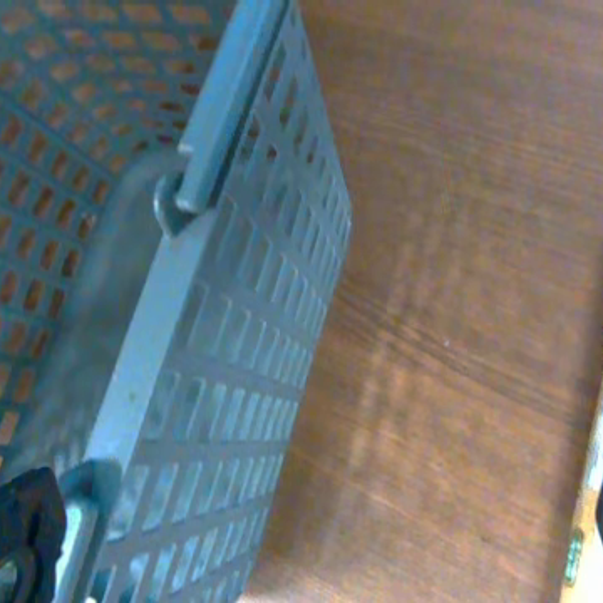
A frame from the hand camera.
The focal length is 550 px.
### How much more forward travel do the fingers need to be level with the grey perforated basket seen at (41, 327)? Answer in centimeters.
32.6 centimeters.

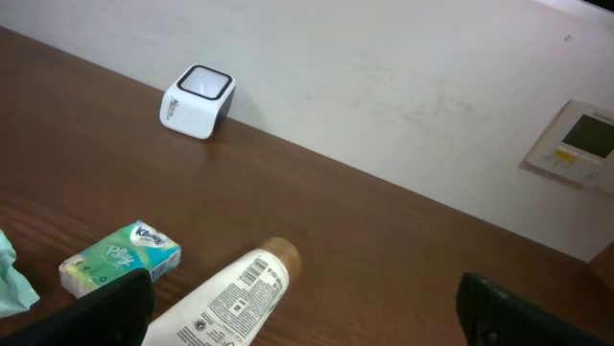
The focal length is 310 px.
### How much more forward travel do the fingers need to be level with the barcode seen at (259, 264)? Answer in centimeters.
13.7 centimeters.

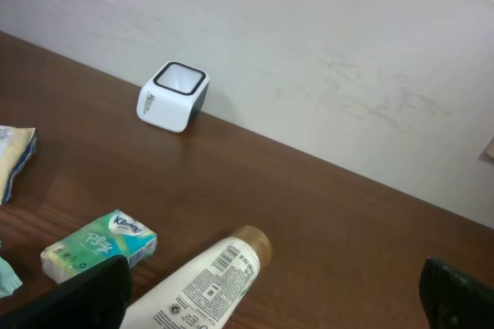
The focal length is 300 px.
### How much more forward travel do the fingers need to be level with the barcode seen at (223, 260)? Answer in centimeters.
12.8 centimeters.

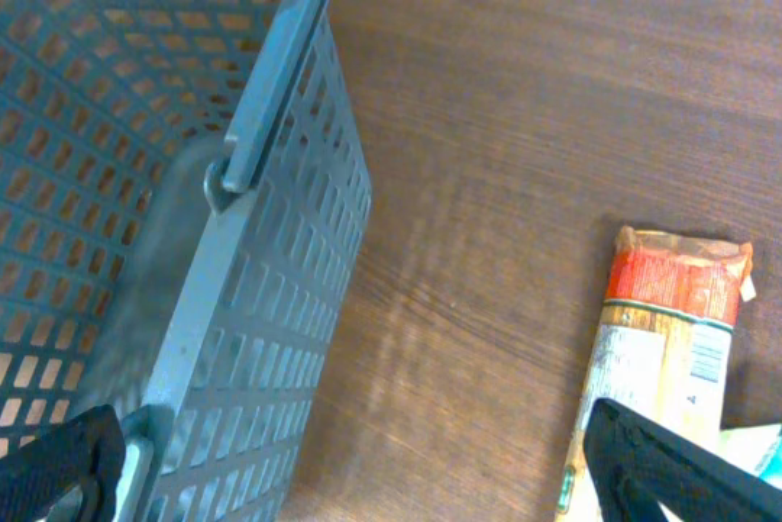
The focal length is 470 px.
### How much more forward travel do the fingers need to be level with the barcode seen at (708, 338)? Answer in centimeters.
20.2 centimeters.

